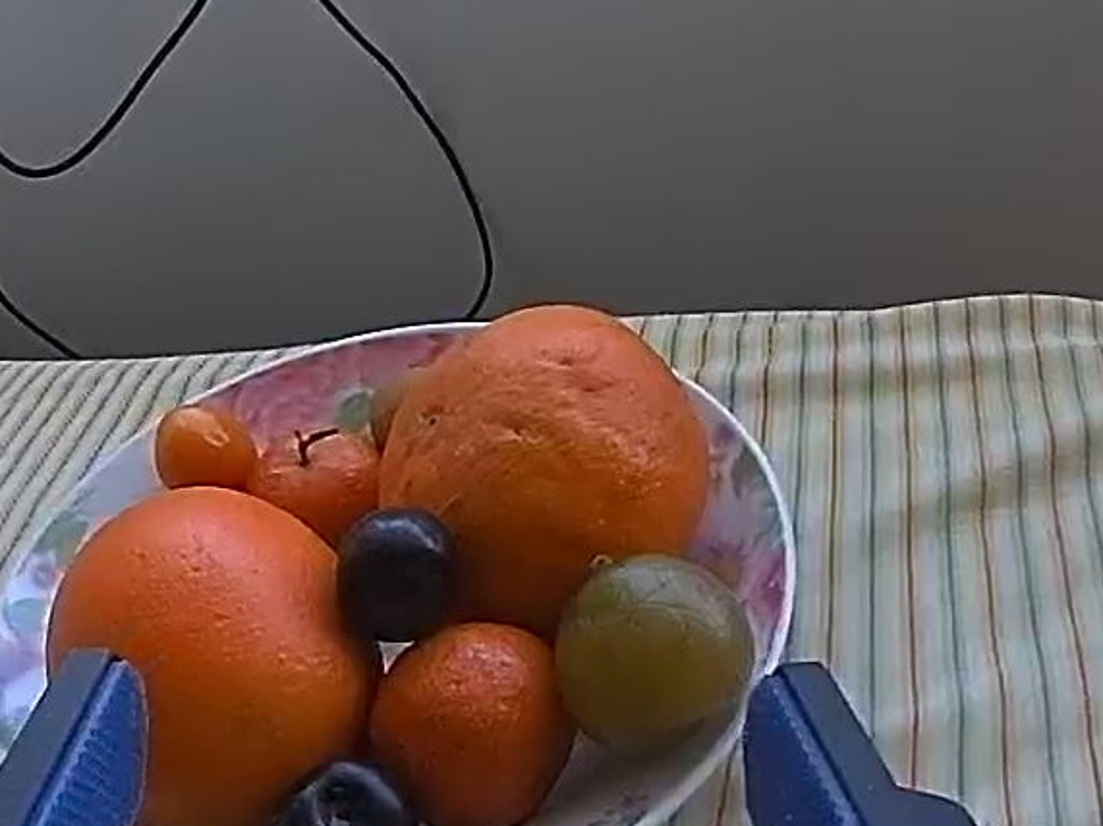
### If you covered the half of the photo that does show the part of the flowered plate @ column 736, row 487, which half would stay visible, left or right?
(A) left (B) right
(A) left

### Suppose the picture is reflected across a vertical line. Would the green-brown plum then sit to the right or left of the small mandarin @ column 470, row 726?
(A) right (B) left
(B) left

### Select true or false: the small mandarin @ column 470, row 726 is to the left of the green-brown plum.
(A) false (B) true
(B) true

